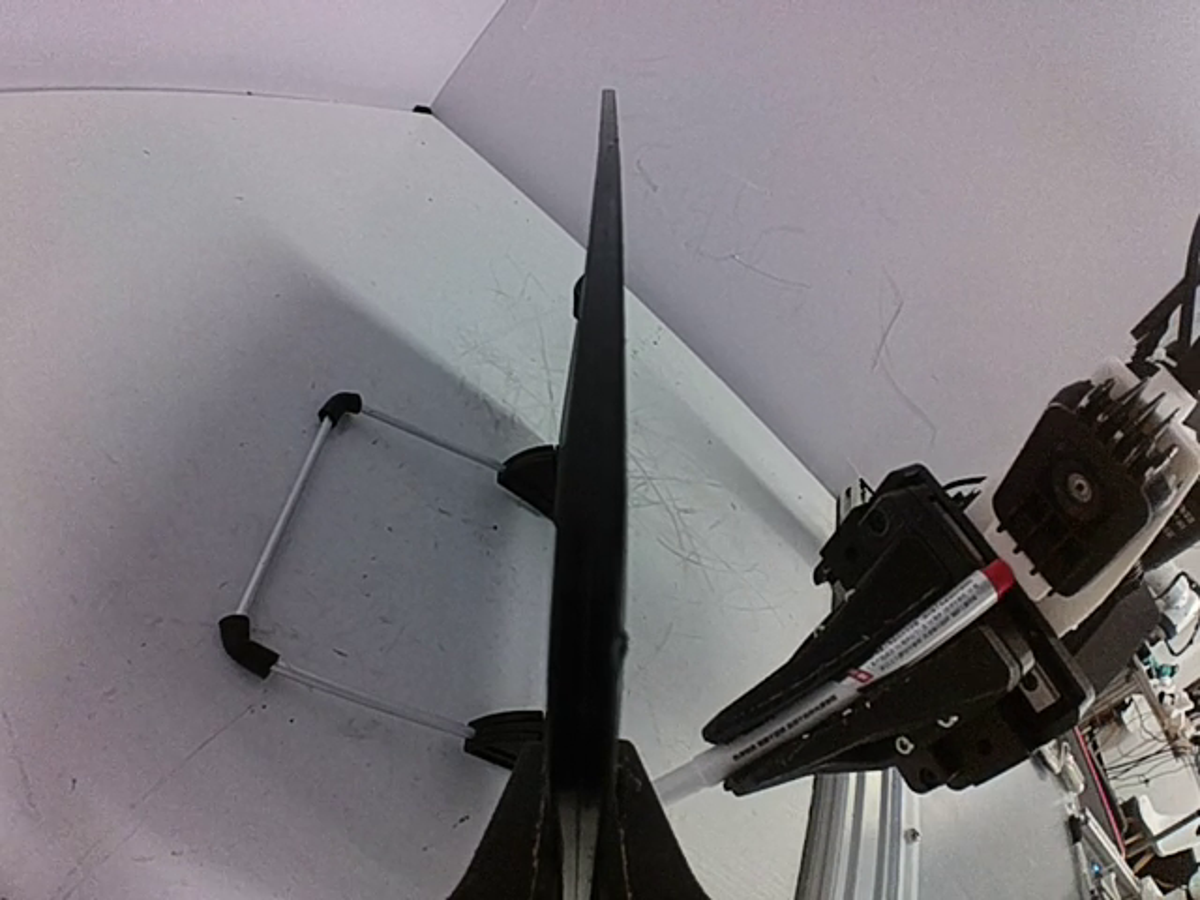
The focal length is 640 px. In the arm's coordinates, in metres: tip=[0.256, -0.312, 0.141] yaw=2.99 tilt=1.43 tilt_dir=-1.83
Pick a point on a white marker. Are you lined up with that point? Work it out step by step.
White marker: pixel (985, 585)
Where the gripper would land if lowered straight down: (324, 889)
Error right in the picture ≈ 0.098 m
Error up in the picture ≈ 0.048 m
Picture right, in the arm's axes = (cos(yaw), sin(yaw)) = (cos(2.99), sin(2.99)) = (-0.989, 0.151)
Picture up, in the arm's axes = (-sin(yaw), cos(yaw)) = (-0.151, -0.989)
Move = error right × picture right + error up × picture up = 0.098 × (-0.989, 0.151) + 0.048 × (-0.151, -0.989) = (-0.104, -0.033) m
New position = tip + move = (0.256, -0.312) + (-0.104, -0.033) = (0.152, -0.345) m
Distance to move = √((-0.104)² + (-0.033)²) = 0.109 m
Lined up (within 0.02 m)? 0.109 ≥ 0.02, so no
